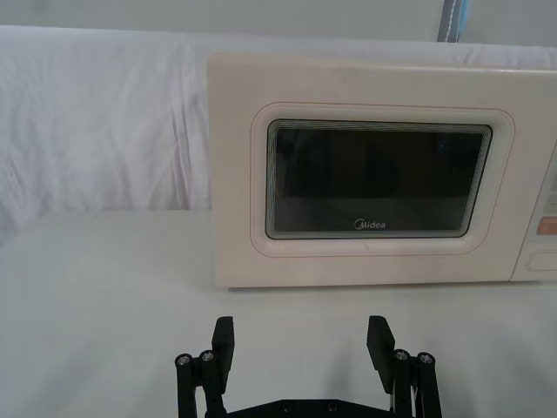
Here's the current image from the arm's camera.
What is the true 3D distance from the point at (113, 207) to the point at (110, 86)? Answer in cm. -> 22.4 cm
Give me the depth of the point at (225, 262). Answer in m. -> 0.360 m
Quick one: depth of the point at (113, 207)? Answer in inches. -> 26.2 in
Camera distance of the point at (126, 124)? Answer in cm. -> 61.8 cm
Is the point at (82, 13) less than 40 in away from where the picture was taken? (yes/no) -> yes
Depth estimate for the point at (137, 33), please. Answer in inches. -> 22.8 in
